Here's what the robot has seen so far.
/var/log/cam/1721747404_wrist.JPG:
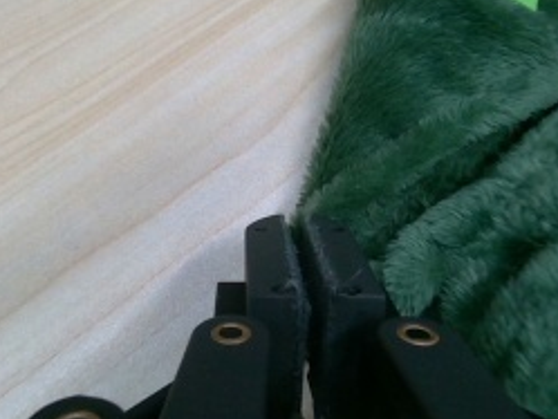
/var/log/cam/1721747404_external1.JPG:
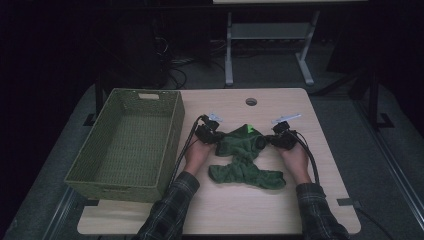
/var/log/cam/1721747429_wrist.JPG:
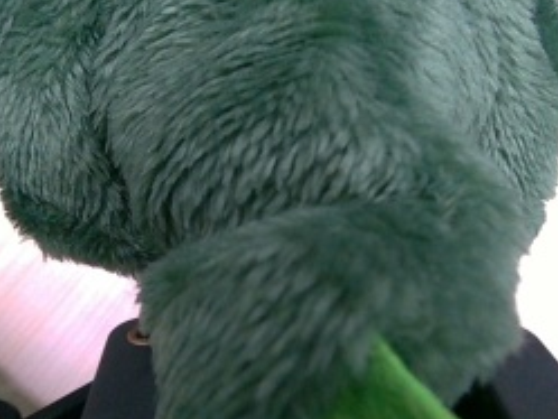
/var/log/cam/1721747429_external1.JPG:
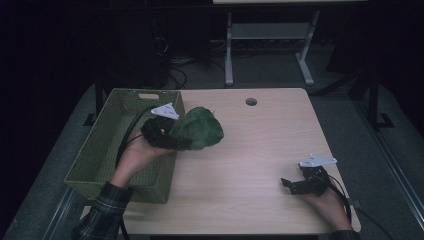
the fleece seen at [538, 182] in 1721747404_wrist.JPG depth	0.105 m
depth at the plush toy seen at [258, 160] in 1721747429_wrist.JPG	0.069 m
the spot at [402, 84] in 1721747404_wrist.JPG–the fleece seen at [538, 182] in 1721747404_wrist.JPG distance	0.036 m
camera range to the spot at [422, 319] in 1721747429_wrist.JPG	0.066 m
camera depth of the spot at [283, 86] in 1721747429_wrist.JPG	0.069 m
